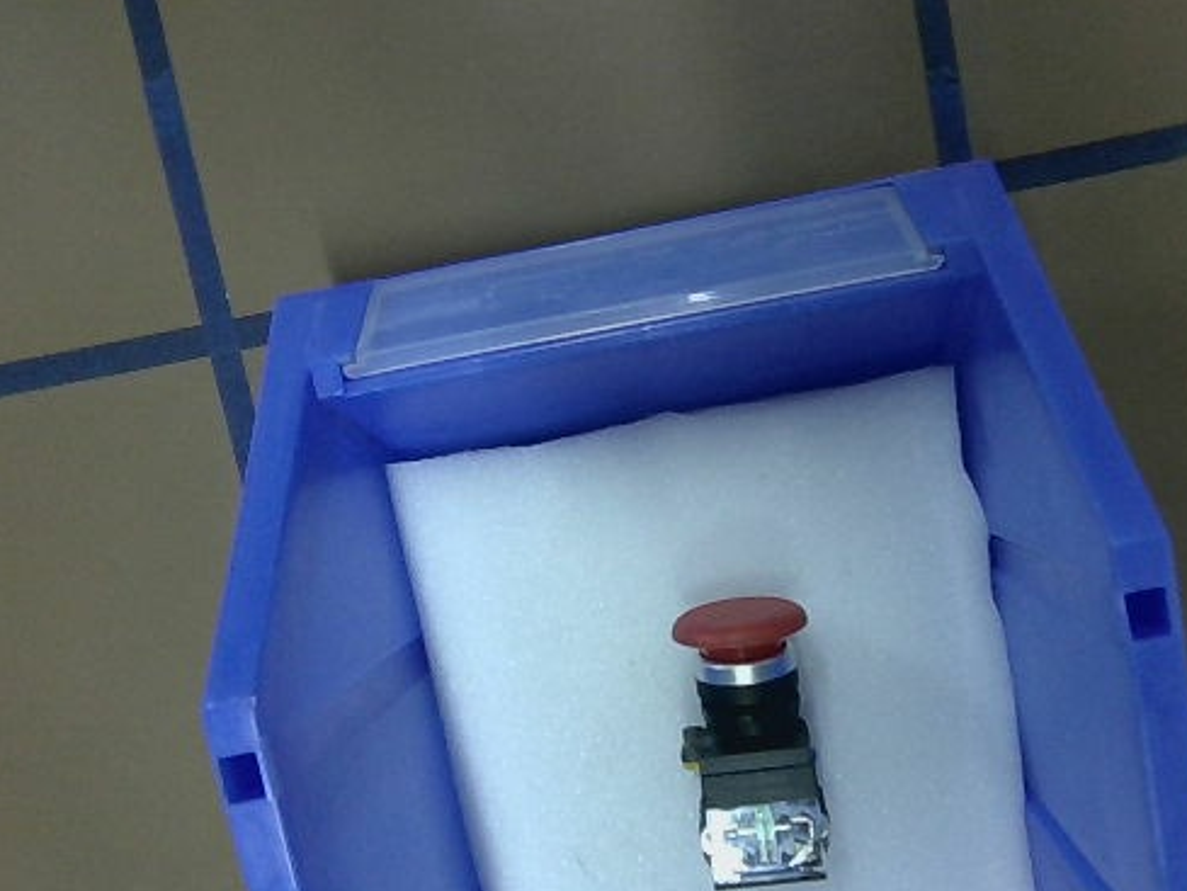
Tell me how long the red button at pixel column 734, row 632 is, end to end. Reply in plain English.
That's around 1.4 inches.
